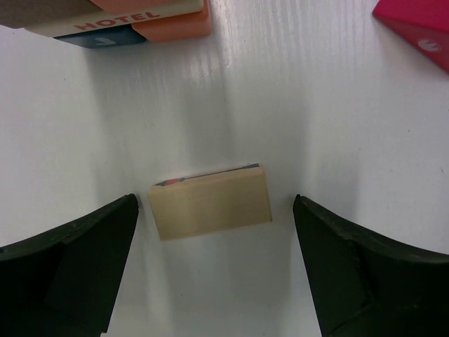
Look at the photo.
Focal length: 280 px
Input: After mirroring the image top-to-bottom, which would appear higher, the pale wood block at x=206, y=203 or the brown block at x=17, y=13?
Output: The pale wood block.
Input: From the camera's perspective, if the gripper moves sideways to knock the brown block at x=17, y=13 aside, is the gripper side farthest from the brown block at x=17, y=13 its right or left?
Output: Right.
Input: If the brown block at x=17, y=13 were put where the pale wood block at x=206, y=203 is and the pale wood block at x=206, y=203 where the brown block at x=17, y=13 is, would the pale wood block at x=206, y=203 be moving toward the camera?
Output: Yes.
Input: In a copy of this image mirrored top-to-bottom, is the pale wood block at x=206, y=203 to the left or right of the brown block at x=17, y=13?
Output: Right.
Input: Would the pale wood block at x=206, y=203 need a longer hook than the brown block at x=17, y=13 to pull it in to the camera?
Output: Yes.
